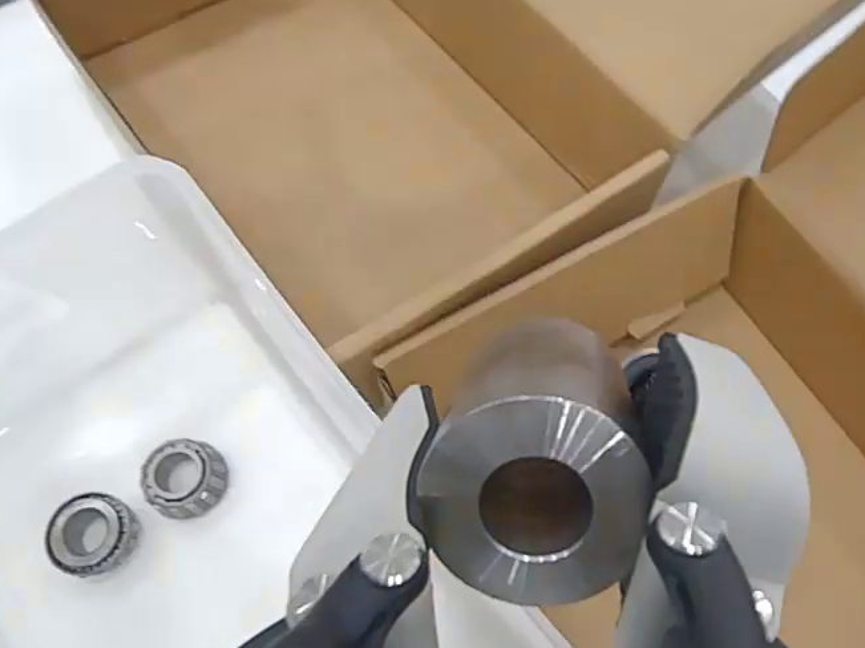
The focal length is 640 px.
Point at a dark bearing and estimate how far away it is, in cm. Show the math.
Position in the image: (185, 477)
Endpoints: (141, 478), (227, 478)
Span in the image = 227 - 141 = 86 px
Real span: about 3.9 cm
Distance from the camera = focal length * real span / span in the image = 640 * 3.9 / 86 = 29.0 cm
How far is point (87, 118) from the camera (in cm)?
38.4
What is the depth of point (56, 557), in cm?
27.5
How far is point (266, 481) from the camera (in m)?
0.311
